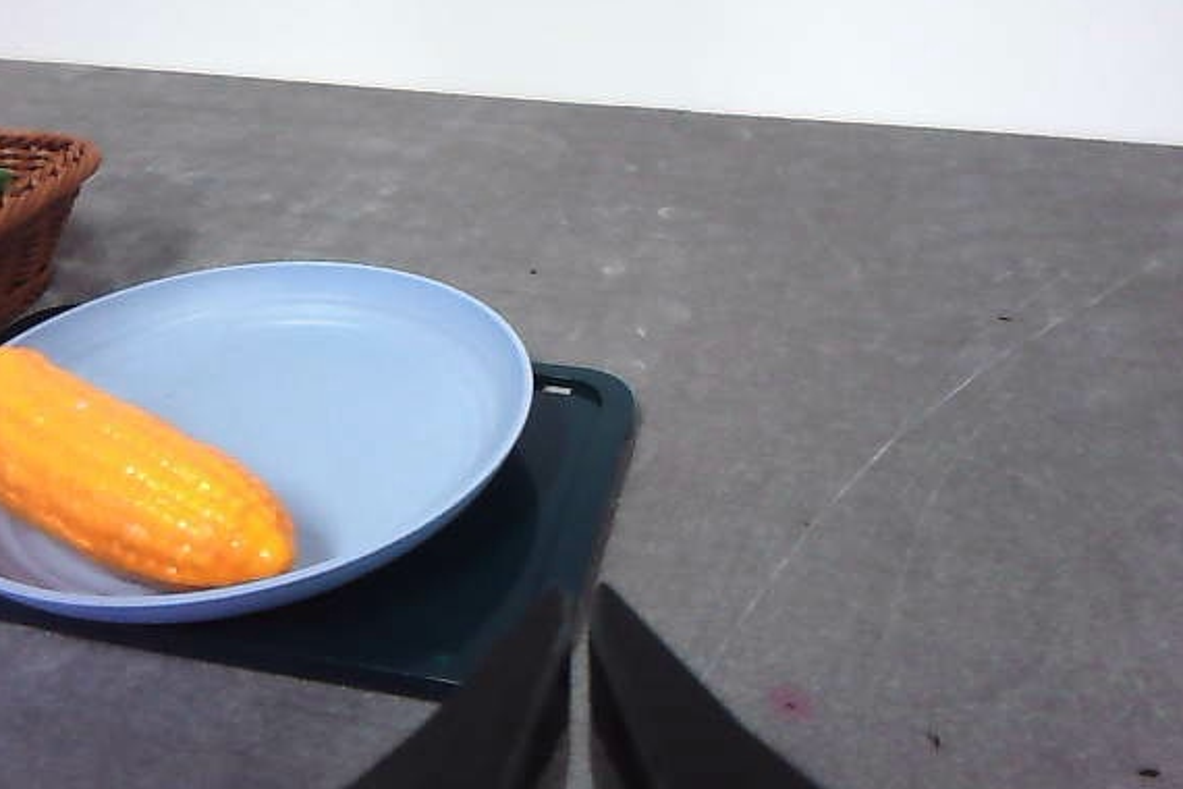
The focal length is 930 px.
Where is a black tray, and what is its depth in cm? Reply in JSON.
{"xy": [403, 630], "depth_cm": 26.9}
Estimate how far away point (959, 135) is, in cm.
67.6
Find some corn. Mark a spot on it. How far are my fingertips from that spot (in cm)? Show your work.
Where the fingertips would meet: at (582, 612), depth ≈ 12.3 cm
Corn: at (90, 468), depth ≈ 26.2 cm
Forward = object depth - fingertip depth = 26.2 - 12.3 = 13.9 cm
Right of the fingertips ≈ -13.6 cm
Down from the fingertips ≈ -0.7 cm
Total distance = sqrt(forward^2 + right^2 + down^2) = sqrt(13.9^2 + (-13.6)^2 + (-0.7)^2) = 19.5 cm
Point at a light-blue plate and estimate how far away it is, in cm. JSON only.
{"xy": [366, 389], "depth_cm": 36.6}
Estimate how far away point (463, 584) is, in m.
0.286
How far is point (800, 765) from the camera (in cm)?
24.1
